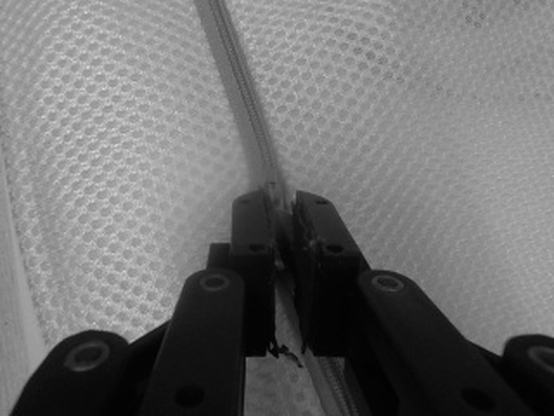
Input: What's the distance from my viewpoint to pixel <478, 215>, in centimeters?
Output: 13.9
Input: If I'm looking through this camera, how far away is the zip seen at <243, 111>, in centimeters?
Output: 11.5
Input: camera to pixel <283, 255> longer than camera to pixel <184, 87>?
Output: No
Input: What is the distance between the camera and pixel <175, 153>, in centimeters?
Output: 10.4
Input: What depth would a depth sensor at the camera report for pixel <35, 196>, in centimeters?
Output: 10.7
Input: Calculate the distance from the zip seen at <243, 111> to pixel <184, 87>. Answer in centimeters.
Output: 2.1
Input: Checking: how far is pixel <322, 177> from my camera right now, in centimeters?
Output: 11.8
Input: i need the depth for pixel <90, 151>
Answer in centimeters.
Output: 10.1
